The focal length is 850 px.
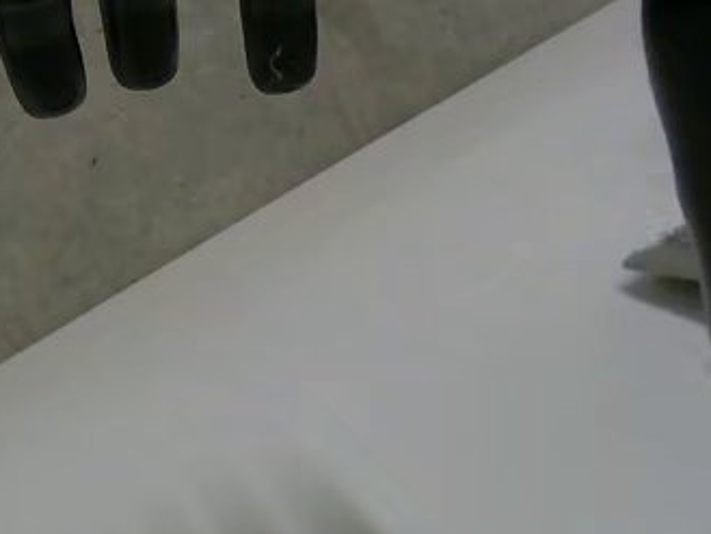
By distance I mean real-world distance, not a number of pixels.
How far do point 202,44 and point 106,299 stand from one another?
217mm

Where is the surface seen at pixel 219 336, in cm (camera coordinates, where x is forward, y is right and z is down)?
(51.7, -8.4, 4.3)

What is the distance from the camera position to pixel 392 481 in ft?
1.04

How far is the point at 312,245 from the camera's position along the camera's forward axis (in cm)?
59.4

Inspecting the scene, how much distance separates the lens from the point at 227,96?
2.288 ft

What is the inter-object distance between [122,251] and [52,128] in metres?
0.11

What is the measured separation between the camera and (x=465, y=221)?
1.698ft

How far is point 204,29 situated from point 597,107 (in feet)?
1.00

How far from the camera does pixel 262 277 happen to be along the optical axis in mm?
578

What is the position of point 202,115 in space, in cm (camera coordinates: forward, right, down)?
(69.1, -12.4, -12.1)

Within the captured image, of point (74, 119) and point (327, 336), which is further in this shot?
point (74, 119)

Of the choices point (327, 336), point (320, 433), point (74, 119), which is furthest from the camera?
point (74, 119)

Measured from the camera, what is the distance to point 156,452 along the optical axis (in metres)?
0.42

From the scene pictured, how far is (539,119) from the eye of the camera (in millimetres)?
627

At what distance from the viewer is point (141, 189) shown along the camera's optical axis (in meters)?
0.68

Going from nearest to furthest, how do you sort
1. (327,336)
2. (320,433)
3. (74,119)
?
(320,433) < (327,336) < (74,119)

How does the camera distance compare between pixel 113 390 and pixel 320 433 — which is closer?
pixel 320 433

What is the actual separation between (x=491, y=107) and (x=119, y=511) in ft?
1.49

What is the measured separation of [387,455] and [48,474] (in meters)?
0.21

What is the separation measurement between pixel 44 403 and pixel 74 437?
7.8cm

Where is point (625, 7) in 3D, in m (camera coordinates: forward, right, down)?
(0.790, 0.237, -0.227)

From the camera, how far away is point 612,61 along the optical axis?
0.67 metres
